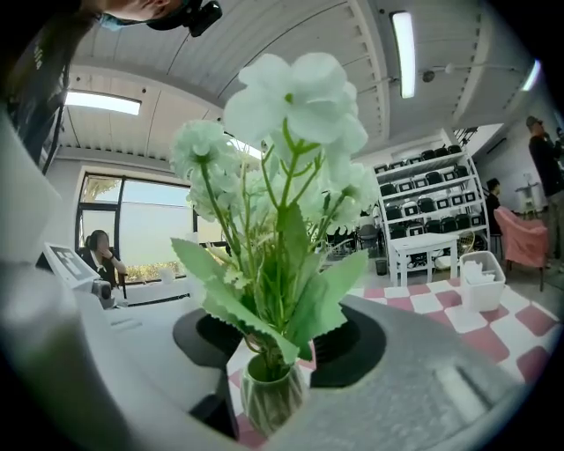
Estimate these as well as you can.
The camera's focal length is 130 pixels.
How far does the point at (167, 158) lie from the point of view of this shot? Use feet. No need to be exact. 7 ft from the camera.
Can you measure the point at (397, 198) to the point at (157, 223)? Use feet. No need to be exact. Straight line: 16 ft.
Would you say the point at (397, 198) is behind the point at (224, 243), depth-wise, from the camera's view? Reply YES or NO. NO
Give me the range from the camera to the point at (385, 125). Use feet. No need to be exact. The camera is 6 ft from the point at (385, 125).
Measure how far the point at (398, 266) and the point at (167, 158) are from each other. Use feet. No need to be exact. 16 ft or so.
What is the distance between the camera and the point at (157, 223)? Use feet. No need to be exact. The point at (157, 223) sits about 8 ft away.
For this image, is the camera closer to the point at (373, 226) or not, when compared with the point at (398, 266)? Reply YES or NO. NO
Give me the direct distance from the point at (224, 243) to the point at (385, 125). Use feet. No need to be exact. Around 15 ft.
